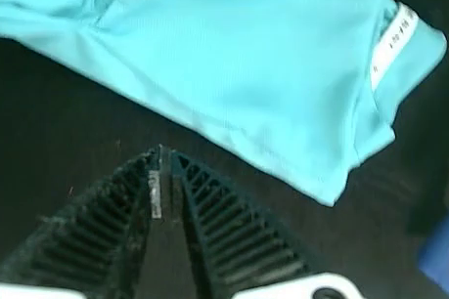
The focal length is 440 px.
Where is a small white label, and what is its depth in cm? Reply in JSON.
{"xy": [389, 48], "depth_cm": 22.2}
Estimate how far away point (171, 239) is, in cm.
24.7
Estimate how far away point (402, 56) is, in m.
0.226
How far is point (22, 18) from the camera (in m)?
0.194
